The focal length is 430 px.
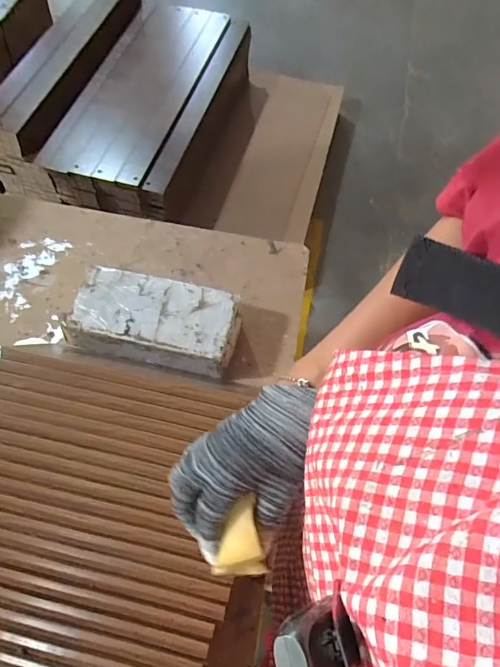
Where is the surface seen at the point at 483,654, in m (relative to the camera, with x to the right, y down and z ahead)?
(0.073, 0.101, 0.130)

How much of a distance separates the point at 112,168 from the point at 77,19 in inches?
31.87

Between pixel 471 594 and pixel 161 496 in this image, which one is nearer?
pixel 471 594

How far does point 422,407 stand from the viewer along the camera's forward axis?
0.643 ft

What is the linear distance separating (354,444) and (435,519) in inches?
2.05

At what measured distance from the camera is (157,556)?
0.348 m

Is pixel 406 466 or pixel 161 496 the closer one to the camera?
pixel 406 466

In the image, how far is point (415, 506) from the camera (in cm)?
17.2

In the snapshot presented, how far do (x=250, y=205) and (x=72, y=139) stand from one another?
78.3cm

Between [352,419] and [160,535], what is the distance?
233 millimetres

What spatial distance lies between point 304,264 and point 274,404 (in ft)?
1.285

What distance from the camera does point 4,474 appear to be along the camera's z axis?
14.76 inches

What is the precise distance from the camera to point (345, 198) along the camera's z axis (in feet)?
7.052

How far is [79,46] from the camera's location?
1.810 meters

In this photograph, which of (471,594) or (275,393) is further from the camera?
(275,393)

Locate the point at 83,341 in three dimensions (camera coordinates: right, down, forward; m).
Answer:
(-0.211, 0.012, 0.528)

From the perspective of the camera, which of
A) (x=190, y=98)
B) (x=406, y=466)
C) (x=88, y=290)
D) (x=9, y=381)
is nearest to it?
(x=406, y=466)

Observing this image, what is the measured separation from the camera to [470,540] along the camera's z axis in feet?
0.472

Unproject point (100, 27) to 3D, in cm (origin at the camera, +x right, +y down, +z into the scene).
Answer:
(-63.7, -127.0, 190.0)

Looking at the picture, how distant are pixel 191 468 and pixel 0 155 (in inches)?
66.15

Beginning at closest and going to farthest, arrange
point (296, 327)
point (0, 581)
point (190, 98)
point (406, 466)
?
point (406, 466), point (0, 581), point (296, 327), point (190, 98)

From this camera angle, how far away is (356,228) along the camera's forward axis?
209.0cm

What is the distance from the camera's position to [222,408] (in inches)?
16.78
